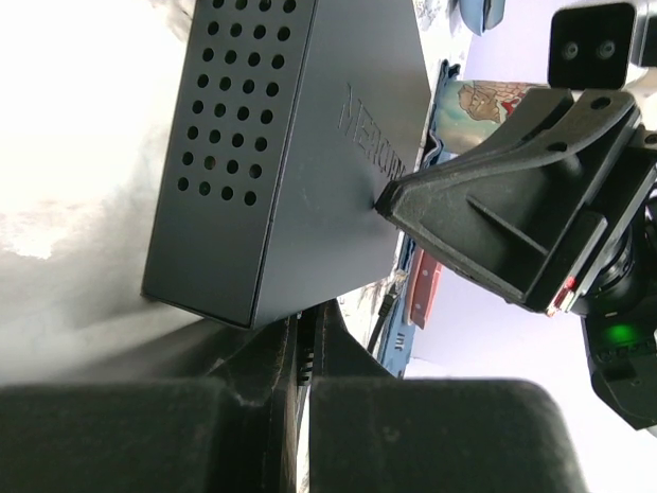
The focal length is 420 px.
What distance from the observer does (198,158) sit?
7.9cm

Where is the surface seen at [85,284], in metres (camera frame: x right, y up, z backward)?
(-0.041, -0.006, -0.070)

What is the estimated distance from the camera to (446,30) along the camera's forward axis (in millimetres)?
387

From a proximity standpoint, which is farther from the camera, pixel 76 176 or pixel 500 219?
pixel 500 219

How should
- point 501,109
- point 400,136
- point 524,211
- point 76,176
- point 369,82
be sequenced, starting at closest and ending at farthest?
1. point 76,176
2. point 369,82
3. point 400,136
4. point 524,211
5. point 501,109

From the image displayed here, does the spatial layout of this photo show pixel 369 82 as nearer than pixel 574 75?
Yes

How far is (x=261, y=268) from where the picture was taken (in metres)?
0.08

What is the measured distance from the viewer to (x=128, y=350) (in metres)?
0.08

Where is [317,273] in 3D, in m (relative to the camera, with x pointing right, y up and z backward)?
(-0.003, -0.007, -0.106)

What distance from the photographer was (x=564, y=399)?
70.5 cm

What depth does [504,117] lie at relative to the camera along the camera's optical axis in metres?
0.40

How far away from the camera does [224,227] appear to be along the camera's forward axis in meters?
0.08

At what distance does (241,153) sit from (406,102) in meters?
0.10

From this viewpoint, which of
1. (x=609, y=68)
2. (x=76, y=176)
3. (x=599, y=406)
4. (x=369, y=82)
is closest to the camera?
(x=76, y=176)

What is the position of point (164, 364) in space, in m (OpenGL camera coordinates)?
(-0.038, -0.027, -0.095)

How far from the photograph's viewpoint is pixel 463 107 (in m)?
0.42

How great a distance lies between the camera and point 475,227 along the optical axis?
16.8 centimetres

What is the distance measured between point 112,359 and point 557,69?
0.25 metres

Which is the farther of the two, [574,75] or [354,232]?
[574,75]

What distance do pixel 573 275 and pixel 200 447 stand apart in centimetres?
18.4

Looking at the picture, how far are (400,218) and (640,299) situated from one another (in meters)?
0.20

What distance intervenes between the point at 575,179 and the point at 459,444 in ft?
0.60

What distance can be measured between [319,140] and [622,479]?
2.938 feet
